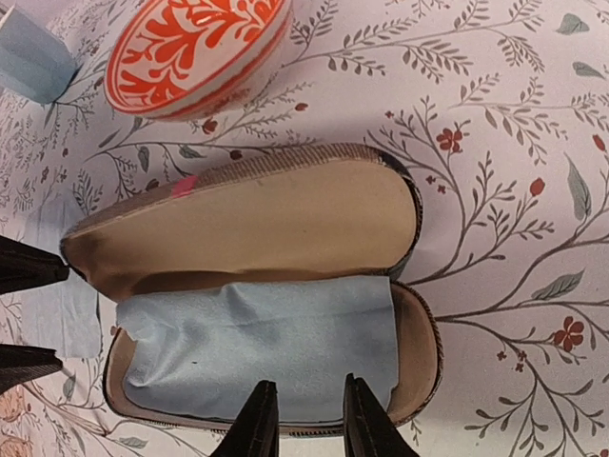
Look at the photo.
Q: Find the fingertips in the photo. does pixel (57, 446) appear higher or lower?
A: lower
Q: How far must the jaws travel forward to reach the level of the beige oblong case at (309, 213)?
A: 3.9 centimetres
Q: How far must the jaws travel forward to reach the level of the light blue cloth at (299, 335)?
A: 2.9 centimetres
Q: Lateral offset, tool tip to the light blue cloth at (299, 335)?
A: 0.4 centimetres to the left
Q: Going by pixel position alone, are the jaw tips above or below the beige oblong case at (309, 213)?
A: below
